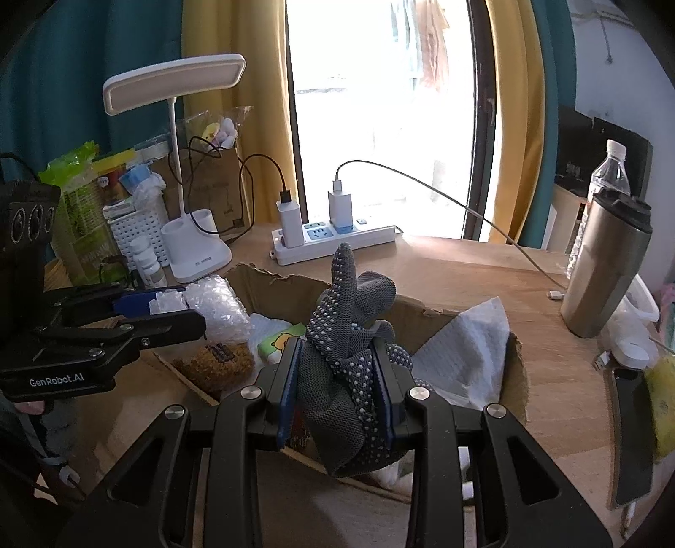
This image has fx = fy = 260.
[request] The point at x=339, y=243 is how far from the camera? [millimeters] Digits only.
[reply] 381
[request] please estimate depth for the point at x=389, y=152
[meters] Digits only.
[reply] 1.433
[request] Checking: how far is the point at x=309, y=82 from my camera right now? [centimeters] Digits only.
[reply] 129.1
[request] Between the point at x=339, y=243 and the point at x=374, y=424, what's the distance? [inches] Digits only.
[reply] 12.2
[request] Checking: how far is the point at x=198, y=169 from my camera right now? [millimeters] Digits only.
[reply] 359
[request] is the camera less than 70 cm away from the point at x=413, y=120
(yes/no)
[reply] no
